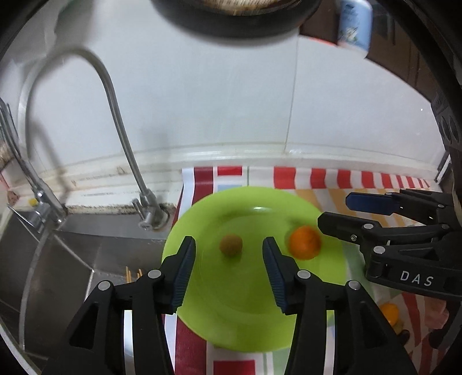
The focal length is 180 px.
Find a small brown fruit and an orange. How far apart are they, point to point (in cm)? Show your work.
Small brown fruit: at (231, 245), depth ≈ 19.9 cm
Orange: at (304, 242), depth ≈ 18.0 cm
Offset across the image ≈ 8.1 cm
Depth offset = 19.9 - 18.0 = 1.9 cm
Straight-line distance = sqrt(offset across the image^2 + depth offset^2) = sqrt(8.1^2 + 1.9^2) = 8.3 cm
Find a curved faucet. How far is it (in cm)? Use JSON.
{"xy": [115, 115], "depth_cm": 14.1}
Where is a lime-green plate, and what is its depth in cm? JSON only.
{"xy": [231, 322], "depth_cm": 14.1}
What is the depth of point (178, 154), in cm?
28.8
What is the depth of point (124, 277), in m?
0.200
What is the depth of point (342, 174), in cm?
30.0
